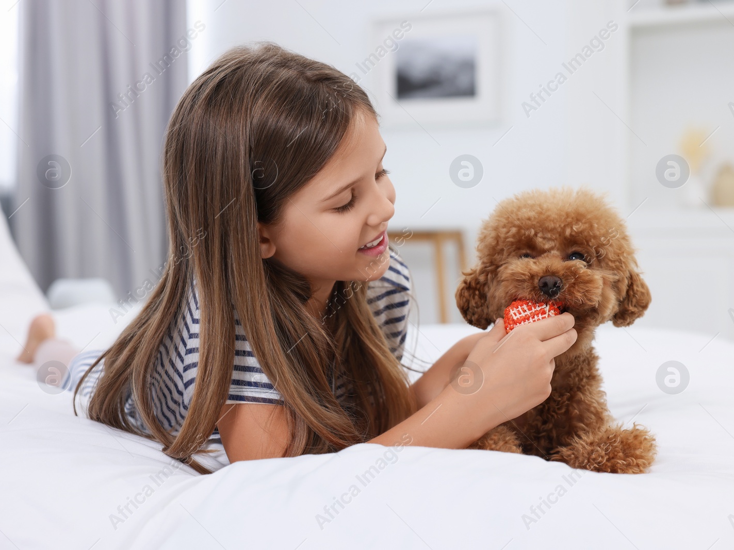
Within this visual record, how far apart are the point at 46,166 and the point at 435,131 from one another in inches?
83.0

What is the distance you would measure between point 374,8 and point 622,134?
161 cm

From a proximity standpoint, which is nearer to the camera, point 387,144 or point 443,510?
point 443,510

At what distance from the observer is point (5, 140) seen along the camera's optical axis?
9.93 feet

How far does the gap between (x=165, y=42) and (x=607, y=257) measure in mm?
3449

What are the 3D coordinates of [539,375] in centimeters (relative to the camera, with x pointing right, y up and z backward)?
(22, -13, -81)

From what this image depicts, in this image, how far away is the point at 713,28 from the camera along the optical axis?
3330 mm

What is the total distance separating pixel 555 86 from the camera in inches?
136

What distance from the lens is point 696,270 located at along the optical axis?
3.06m

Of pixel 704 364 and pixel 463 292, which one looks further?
pixel 704 364

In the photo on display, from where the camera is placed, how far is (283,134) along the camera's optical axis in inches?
36.4

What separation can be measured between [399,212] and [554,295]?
3.05 m

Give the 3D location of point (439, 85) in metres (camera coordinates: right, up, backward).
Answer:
(0.42, 1.10, -3.67)

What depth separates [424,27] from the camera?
3.64 m

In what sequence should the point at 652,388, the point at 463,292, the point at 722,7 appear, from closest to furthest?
the point at 463,292 → the point at 652,388 → the point at 722,7

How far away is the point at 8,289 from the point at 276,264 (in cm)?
139

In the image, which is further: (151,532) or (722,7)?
(722,7)

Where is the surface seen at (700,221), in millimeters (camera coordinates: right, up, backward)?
(1591, 253, -3016)

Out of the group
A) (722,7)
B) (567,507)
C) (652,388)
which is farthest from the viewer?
(722,7)

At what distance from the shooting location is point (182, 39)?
12.0 ft

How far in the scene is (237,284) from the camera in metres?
0.93

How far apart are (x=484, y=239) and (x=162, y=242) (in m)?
3.13

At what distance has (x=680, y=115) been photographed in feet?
11.3
